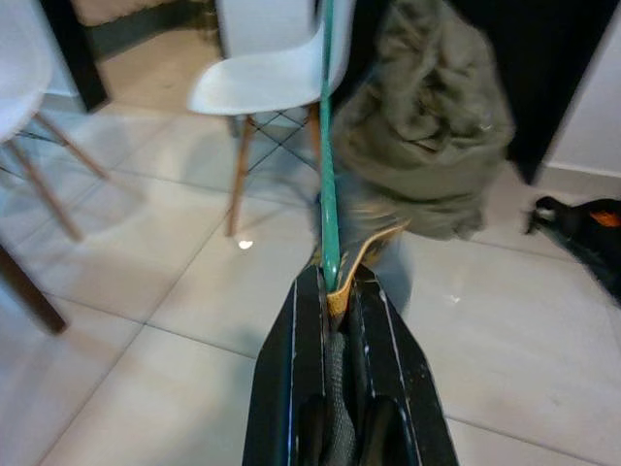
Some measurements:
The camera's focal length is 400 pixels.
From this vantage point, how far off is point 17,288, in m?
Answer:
~0.859 m
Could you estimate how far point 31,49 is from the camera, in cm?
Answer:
~102.5 cm
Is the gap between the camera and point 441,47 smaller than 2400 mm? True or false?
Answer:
True
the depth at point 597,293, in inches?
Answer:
~40.9 in
